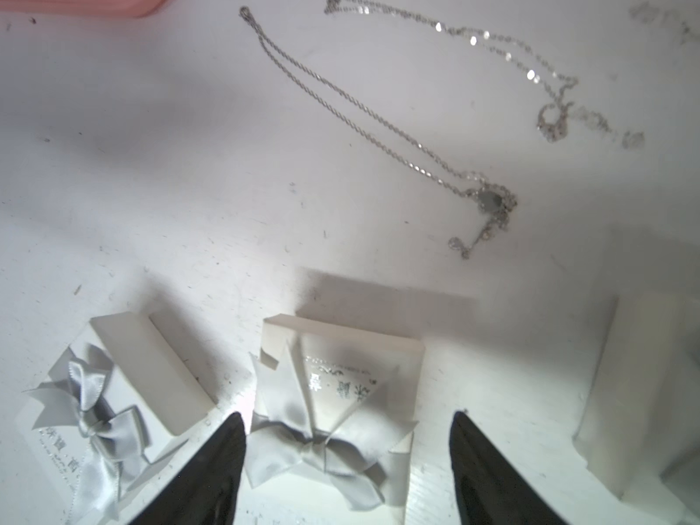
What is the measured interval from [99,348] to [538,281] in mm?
221

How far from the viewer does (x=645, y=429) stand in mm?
105

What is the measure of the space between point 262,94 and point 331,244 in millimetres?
95

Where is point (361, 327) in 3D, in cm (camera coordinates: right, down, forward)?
(0.6, 3.3, 16.1)

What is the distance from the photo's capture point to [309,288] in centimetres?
16.6

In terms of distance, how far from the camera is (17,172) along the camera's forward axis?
0.209 m

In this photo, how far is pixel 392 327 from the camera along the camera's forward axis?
15.8 cm

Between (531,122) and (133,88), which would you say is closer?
(531,122)

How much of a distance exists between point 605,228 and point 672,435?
8.1cm

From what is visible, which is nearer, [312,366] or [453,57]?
[312,366]

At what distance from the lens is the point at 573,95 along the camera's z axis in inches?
5.72

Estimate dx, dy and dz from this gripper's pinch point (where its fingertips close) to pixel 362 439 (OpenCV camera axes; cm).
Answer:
(0.5, 1.9, 2.7)

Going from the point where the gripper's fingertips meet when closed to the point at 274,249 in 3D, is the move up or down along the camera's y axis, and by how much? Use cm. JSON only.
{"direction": "up", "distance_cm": 5.7}

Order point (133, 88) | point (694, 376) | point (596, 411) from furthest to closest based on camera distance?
1. point (133, 88)
2. point (596, 411)
3. point (694, 376)

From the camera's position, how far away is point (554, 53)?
0.147 meters

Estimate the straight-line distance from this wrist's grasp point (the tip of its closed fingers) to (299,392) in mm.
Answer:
40

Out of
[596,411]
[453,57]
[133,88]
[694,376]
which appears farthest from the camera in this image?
[133,88]

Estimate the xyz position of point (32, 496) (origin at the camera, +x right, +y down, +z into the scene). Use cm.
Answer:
(-21.7, 14.9, 20.1)

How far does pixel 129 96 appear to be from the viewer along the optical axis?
0.193 m

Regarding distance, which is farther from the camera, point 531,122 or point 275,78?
point 275,78

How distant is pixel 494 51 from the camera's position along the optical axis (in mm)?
153

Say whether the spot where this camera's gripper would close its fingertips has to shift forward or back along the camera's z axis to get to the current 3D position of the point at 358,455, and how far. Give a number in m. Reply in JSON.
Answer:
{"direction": "forward", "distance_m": 0.027}

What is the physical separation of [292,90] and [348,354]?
0.467 feet

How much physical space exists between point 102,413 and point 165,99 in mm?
172

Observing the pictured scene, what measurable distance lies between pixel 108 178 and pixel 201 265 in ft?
0.295

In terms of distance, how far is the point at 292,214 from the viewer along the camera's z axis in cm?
16.9

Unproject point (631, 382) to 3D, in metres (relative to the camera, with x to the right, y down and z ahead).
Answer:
(0.110, 0.044, 0.117)
